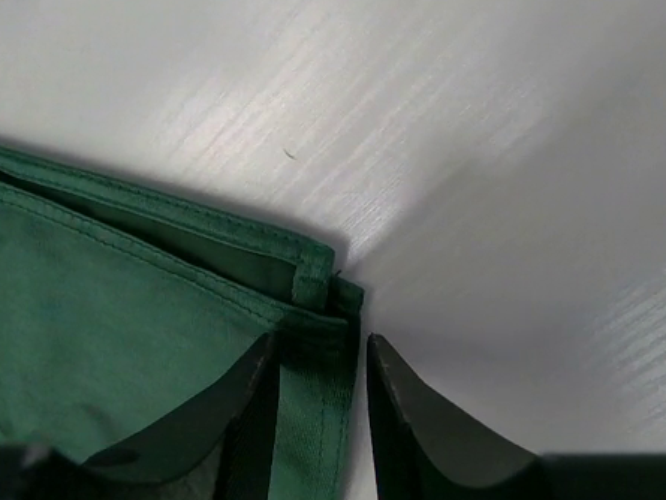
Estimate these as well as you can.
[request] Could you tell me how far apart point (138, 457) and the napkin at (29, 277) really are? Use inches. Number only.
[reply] 5.3
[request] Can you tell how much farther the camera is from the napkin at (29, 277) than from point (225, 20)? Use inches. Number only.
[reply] 1.6
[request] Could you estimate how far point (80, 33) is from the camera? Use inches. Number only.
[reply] 6.3
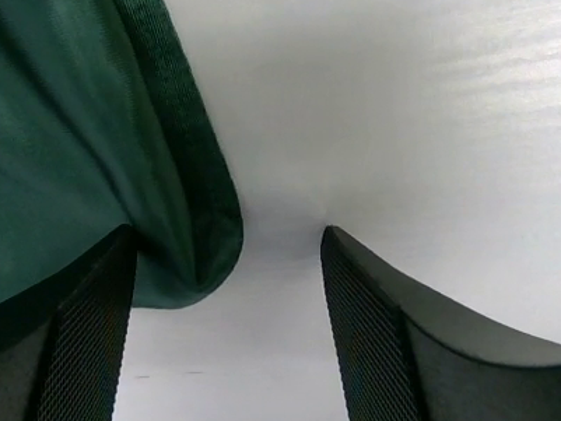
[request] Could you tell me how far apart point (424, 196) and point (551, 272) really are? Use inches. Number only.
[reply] 1.6
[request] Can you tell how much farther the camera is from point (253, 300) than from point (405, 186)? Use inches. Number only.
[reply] 1.0
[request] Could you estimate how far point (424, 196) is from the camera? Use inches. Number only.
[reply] 5.6
